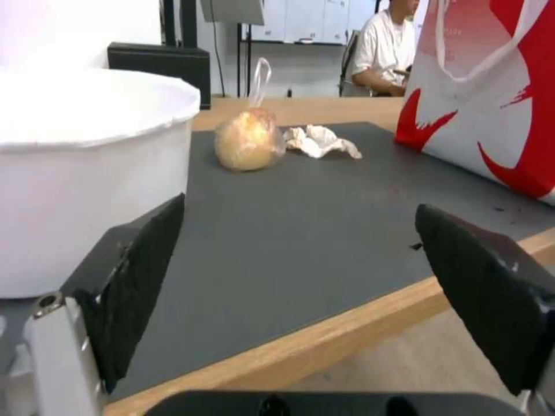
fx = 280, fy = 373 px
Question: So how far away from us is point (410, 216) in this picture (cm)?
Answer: Roughly 32.6 cm.

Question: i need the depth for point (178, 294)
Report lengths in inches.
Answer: 8.2 in from the camera.

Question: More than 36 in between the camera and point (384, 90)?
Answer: yes

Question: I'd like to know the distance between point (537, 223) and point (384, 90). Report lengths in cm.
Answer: Straight line: 183.3 cm.

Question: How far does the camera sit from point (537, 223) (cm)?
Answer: It's about 34.1 cm away.

